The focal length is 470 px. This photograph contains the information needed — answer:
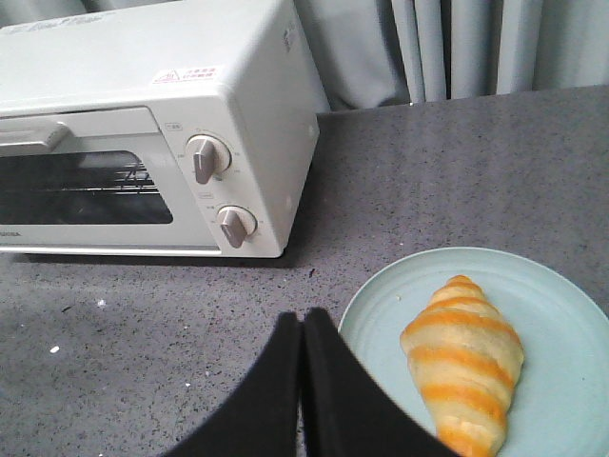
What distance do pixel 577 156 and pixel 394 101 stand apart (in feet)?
0.803

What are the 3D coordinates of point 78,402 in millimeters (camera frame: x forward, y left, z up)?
(406, 191, -158)

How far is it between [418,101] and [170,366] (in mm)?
457

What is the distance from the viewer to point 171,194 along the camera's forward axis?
415 millimetres

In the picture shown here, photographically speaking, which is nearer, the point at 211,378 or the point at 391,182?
the point at 211,378

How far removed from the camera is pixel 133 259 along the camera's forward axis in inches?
20.62

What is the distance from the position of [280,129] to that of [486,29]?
0.314 m

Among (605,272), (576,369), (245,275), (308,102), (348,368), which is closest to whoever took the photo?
(348,368)

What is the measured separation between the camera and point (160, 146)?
1.232 ft

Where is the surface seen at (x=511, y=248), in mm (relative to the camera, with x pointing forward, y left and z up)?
(431, -192, -29)

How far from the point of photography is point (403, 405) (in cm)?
34.7

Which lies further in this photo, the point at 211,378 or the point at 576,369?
the point at 211,378

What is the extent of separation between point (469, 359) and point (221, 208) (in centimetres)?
22.9

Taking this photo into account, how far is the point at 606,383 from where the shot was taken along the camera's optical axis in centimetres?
32.3

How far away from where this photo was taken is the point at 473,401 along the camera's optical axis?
304 millimetres

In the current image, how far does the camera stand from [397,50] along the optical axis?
606 millimetres

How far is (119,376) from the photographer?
41.6 centimetres

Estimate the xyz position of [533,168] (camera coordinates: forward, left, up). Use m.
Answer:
(0.500, -0.245, 0.051)

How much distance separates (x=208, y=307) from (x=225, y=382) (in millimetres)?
84

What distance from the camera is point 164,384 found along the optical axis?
15.81 inches

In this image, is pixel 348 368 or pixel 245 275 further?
pixel 245 275

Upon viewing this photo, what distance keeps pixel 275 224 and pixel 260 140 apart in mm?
78

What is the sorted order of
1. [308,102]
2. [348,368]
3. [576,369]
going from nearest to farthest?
[348,368] < [576,369] < [308,102]
